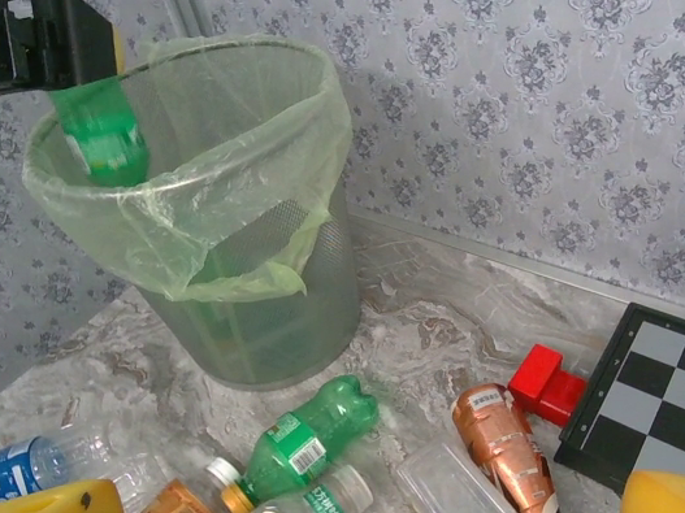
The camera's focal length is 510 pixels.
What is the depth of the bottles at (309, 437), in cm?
45.2
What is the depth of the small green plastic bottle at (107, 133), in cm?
40.7
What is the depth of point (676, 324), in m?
0.487
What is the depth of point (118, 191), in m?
0.338
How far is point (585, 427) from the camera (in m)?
0.433
